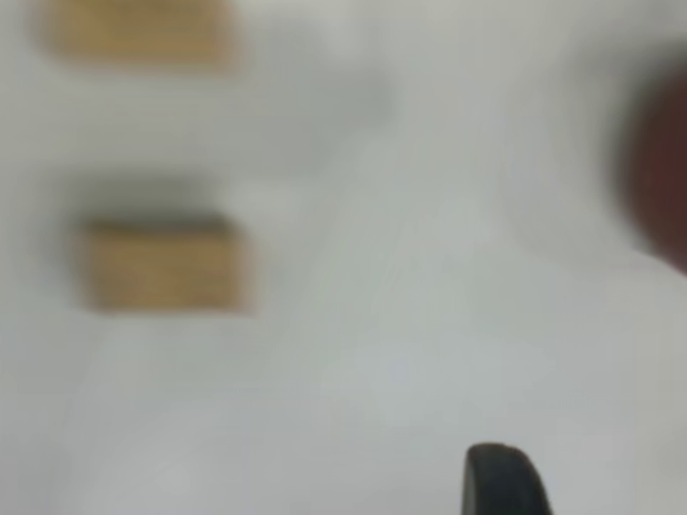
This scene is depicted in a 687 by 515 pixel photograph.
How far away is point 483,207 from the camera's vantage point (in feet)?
1.26

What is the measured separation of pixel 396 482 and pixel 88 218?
0.869 feet

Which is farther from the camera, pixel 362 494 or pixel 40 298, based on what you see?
pixel 362 494

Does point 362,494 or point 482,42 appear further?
point 362,494

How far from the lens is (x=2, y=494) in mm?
377

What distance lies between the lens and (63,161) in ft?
1.13

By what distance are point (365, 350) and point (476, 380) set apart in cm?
5.2

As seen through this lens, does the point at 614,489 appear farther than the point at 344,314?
Yes

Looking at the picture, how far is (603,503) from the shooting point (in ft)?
1.44

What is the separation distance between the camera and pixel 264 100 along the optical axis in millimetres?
354

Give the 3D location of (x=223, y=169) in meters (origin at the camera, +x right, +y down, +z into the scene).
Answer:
(-0.046, -0.034, 0.359)

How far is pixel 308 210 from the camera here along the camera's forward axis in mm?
371

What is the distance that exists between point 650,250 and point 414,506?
31.8 centimetres

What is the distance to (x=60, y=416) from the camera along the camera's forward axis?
37.3 centimetres

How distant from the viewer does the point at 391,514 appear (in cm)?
10.3

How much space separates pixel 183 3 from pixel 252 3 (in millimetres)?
28

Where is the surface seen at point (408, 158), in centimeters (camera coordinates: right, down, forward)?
(2.6, -3.9, 37.2)

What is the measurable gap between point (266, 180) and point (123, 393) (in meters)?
0.10

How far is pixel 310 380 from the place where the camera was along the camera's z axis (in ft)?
1.29

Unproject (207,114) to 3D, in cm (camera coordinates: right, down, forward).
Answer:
(-5.0, -5.3, 35.1)
